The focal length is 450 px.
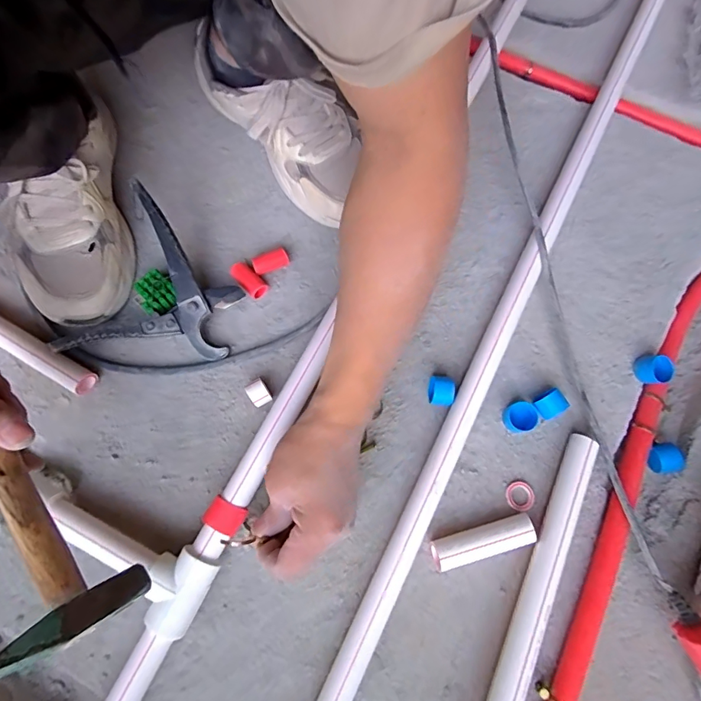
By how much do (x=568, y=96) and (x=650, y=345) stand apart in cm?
33.5

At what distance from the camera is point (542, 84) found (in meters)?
0.578

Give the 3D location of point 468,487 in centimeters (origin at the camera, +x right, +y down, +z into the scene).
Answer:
(11.1, 12.9, 42.3)

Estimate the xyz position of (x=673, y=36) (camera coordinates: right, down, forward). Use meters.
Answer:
(0.431, -0.419, 0.597)

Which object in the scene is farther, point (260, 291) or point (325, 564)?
point (260, 291)

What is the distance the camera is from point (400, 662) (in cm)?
37.6

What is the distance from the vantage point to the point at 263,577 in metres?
0.397

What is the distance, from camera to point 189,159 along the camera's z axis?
534 millimetres

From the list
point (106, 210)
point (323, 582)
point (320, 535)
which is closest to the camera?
point (320, 535)

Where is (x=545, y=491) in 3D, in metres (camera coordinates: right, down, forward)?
(0.183, 0.132, 0.418)

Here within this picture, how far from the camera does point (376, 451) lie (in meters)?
0.434

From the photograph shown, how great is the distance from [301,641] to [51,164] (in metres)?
0.456

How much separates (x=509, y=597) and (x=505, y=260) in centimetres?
32.9

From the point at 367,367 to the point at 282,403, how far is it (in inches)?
4.63

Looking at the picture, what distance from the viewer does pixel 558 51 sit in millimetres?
593

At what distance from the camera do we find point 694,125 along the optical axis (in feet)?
1.835

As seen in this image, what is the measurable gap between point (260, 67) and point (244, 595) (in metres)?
0.459

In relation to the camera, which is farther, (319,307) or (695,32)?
(695,32)

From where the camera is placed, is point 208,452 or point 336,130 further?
point 336,130

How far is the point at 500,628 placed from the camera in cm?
38.6

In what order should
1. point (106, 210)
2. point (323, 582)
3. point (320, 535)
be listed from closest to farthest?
point (320, 535), point (323, 582), point (106, 210)

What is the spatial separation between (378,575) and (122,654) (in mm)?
227

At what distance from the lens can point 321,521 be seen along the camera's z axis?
12.59 inches
